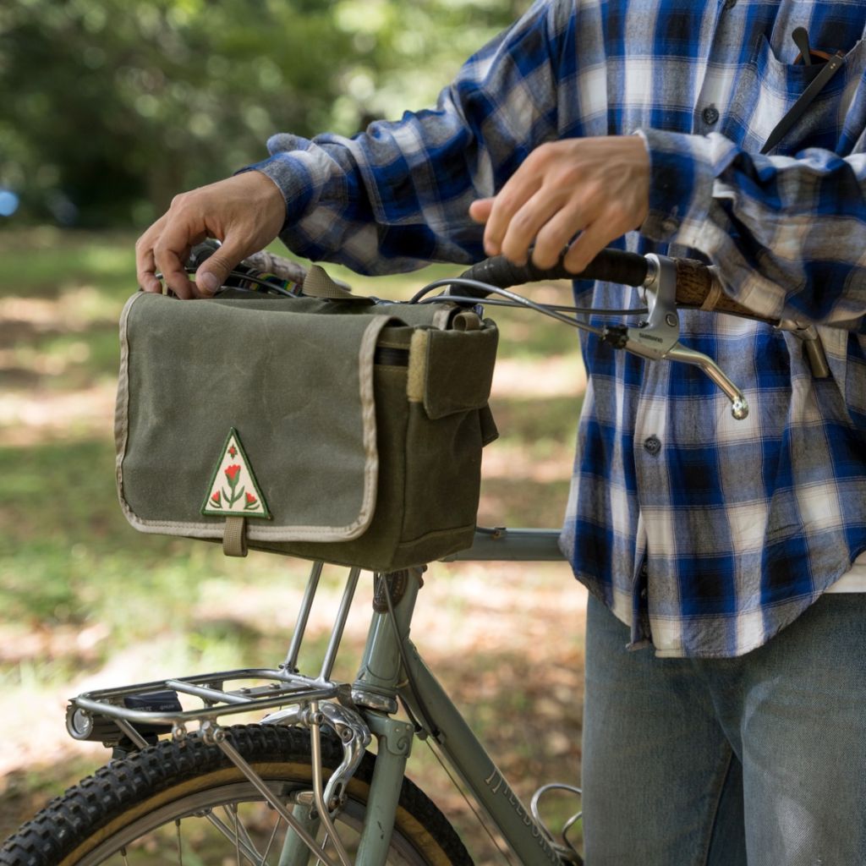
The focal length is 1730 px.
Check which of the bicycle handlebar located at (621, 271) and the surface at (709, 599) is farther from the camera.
surface at (709, 599)
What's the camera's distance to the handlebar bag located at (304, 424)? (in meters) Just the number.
1.228
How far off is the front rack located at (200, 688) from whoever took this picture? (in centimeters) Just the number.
131.2
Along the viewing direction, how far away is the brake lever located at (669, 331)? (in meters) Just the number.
1.246
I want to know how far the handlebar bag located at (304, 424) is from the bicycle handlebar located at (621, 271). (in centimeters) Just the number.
25.0
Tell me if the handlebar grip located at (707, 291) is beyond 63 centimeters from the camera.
Yes
